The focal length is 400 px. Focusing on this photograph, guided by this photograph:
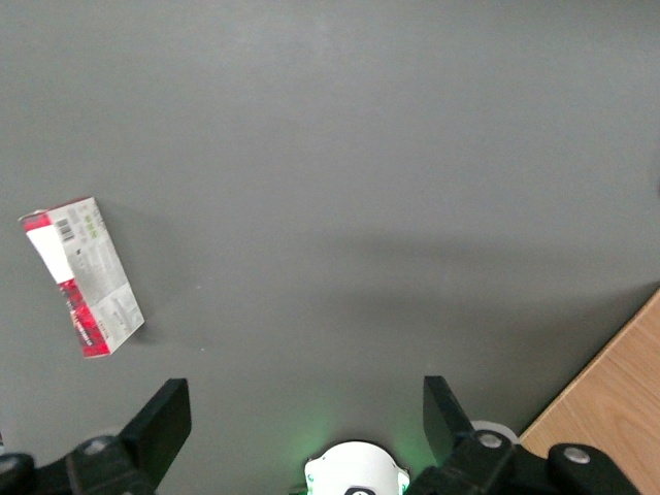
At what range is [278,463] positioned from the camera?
0.736m

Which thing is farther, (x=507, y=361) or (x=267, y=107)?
(x=507, y=361)

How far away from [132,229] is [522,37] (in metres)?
0.599

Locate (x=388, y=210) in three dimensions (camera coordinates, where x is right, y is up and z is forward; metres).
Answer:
(0.079, 0.060, 0.574)

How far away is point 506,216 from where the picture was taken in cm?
56.7

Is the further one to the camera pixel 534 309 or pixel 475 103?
pixel 534 309

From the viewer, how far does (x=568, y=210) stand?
1.839 ft

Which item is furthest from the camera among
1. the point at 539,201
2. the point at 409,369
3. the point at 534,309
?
the point at 409,369

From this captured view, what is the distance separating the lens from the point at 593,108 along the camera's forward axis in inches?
20.38

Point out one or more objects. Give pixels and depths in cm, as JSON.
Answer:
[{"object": "box", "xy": [81, 274], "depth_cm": 54.3}]

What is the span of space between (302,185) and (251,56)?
0.180 m

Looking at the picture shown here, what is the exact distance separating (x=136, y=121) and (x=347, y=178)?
30.3cm

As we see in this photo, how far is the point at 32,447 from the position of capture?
756mm

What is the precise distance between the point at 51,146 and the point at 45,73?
0.097 m

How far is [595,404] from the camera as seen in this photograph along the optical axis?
56.4 centimetres

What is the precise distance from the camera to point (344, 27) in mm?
503

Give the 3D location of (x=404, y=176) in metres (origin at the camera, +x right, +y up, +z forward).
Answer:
(0.100, 0.106, 0.558)

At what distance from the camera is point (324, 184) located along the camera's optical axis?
56.7 centimetres
